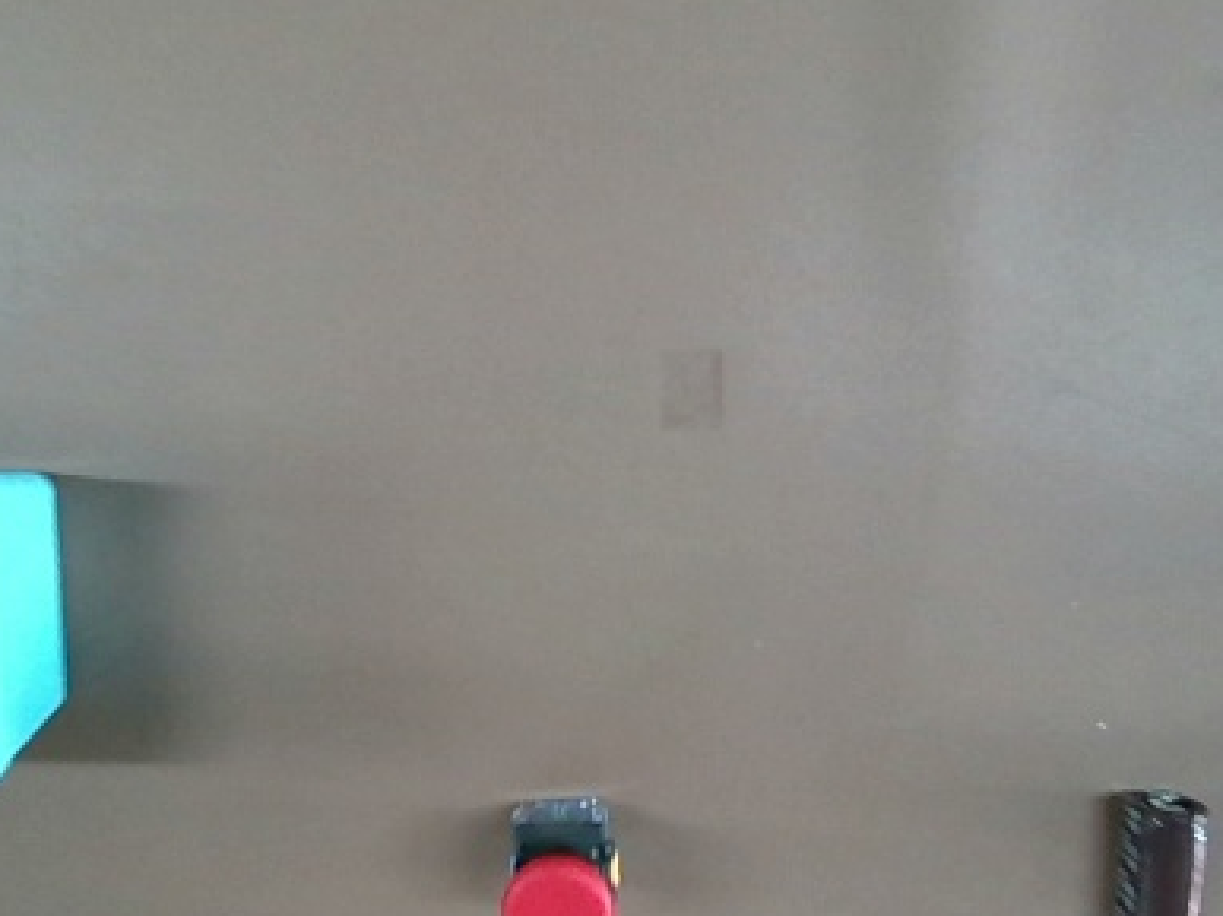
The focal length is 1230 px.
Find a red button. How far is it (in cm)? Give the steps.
Location: (556, 898)
Edges: (502, 909), (613, 909)
Span in the image = 613 − 502 = 111 px
Physical span ≈ 3.8 cm
Distance = focal length × physical span / span in the image = 1230 × 3.8 / 111 = 42.1 cm
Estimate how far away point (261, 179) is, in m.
0.46
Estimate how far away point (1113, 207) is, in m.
0.46
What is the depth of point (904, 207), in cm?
45.7
